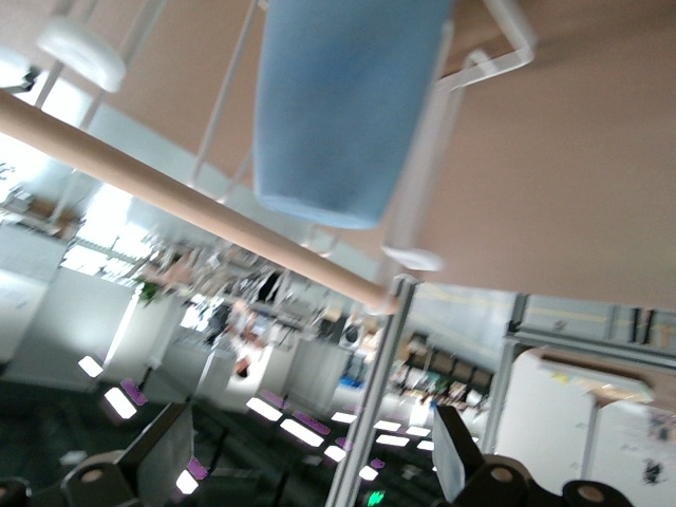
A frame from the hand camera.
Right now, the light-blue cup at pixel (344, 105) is 12 centimeters from the gripper tips.
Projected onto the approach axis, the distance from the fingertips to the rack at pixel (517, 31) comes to 9 centimeters.
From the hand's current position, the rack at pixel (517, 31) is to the right.
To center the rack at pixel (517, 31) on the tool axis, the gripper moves 11 centimeters right and 19 centimeters up.
